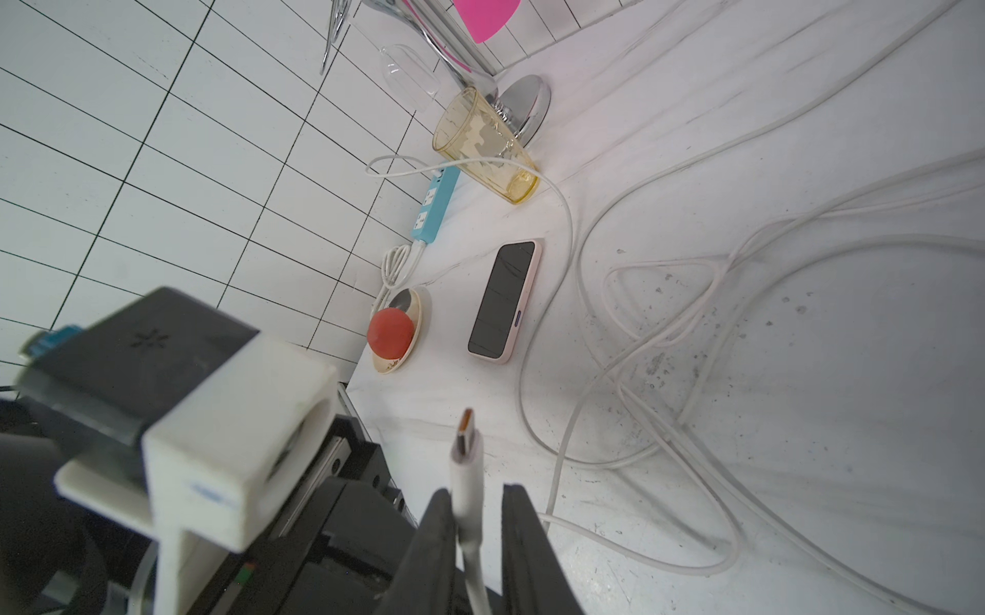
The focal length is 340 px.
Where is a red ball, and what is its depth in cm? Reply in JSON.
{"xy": [391, 325], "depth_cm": 56.5}
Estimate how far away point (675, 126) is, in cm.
35.4
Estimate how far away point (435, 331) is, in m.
0.555
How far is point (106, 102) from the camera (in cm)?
49.4
